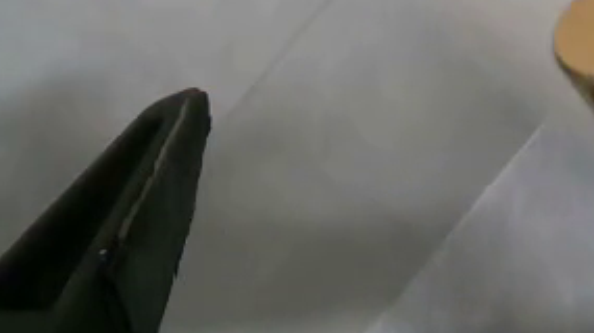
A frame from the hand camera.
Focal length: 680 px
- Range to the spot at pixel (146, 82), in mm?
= 587
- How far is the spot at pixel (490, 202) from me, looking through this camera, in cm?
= 84.4
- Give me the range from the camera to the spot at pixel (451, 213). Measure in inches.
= 33.0
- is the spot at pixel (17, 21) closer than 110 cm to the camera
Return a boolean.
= true
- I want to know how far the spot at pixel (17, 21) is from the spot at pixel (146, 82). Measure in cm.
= 10.5
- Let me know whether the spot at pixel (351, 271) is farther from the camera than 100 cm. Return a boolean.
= false
